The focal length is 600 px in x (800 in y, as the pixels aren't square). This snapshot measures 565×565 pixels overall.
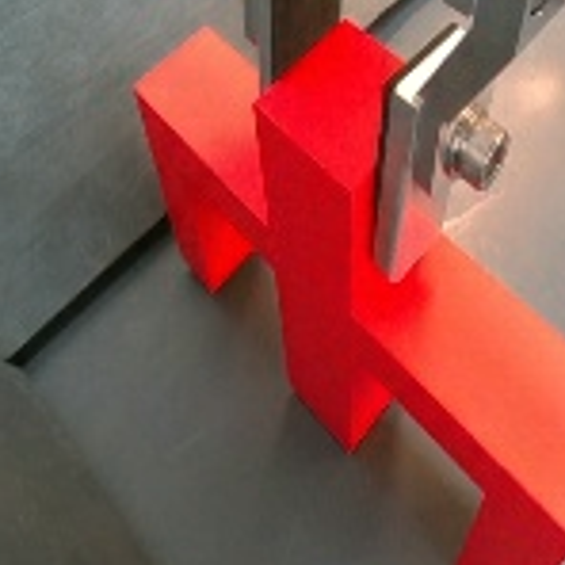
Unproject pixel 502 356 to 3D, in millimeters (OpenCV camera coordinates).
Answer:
(52, 13, 138)

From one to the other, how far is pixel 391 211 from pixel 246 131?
74 mm

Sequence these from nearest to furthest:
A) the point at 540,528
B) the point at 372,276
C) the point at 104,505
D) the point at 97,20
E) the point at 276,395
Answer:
the point at 540,528, the point at 372,276, the point at 104,505, the point at 276,395, the point at 97,20

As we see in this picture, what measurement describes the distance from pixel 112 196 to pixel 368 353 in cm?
13.2

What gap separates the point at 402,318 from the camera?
0.15 m

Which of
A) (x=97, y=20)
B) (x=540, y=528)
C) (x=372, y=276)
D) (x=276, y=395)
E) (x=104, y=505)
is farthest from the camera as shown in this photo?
(x=97, y=20)

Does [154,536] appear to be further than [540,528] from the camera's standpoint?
Yes

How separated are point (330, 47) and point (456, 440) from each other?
79 mm

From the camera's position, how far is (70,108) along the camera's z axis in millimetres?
237

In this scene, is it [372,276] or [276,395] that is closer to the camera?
[372,276]

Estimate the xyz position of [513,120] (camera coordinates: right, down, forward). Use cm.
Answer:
(10.4, -5.5, 26.6)

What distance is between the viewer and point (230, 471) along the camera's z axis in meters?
0.21

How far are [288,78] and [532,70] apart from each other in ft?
0.59

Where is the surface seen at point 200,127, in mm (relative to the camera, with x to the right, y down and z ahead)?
(-26, -37, 194)

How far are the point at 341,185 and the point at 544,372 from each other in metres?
0.06

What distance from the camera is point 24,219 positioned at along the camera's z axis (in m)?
0.23

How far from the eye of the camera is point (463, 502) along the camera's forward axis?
0.630 ft

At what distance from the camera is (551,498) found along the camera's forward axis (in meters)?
0.12

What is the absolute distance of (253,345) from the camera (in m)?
0.23

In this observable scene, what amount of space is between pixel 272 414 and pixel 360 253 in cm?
8.5

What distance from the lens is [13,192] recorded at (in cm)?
22.8

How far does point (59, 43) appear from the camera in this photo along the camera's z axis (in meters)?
0.24
